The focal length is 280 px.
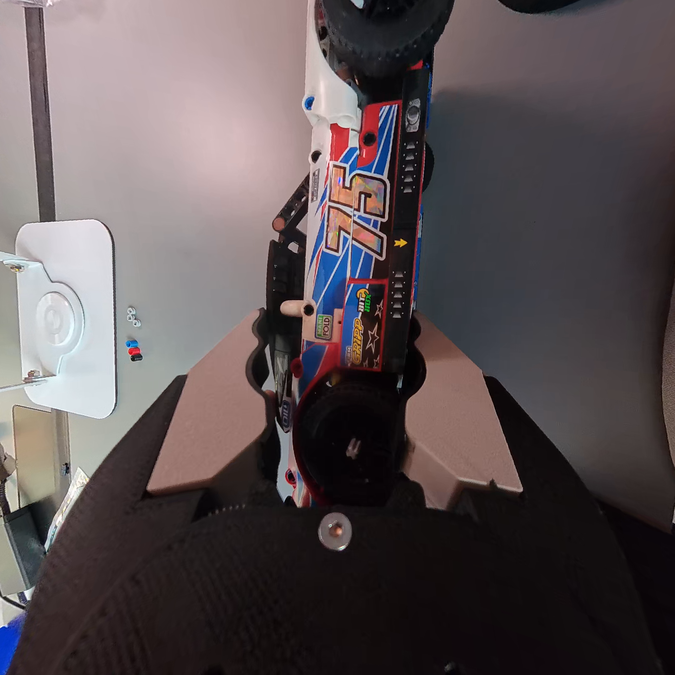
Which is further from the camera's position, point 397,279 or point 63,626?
point 397,279

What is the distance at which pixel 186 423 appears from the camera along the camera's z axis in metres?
0.074

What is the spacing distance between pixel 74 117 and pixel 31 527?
525 millimetres

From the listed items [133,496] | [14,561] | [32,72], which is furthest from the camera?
[14,561]

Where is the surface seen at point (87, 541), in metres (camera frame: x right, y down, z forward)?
(-0.046, 0.037, 0.052)

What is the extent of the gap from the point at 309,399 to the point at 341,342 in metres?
0.025

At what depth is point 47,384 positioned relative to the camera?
0.357 m

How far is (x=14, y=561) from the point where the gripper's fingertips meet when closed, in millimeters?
564

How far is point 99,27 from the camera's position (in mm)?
292

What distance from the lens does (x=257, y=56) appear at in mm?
241

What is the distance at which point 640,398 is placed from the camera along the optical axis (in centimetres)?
17.8

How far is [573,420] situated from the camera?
0.191 m

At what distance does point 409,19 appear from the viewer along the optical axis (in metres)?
0.085

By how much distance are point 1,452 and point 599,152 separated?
742 mm

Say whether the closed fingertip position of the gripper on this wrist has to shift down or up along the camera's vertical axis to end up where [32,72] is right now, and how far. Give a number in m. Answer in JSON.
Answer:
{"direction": "up", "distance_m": 0.292}

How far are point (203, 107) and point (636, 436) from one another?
1.397 ft

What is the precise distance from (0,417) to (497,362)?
0.636 m

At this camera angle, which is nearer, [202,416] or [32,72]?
[202,416]

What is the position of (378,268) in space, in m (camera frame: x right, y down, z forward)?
(0.015, -0.025, 0.101)

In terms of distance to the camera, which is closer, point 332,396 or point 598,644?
point 598,644

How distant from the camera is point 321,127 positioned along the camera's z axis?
0.358 ft

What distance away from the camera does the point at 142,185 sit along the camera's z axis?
0.957 ft

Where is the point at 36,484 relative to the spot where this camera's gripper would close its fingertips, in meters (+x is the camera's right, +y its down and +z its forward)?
(-0.414, 0.216, 0.237)

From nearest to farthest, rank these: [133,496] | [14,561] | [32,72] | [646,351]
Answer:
[133,496] < [646,351] < [32,72] < [14,561]

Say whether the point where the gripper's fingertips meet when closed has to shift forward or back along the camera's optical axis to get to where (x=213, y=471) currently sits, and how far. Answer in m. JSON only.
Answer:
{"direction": "back", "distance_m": 0.090}

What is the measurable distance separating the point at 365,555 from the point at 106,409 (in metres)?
0.395

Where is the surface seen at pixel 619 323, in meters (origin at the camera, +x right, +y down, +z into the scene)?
(0.178, -0.009, 0.179)
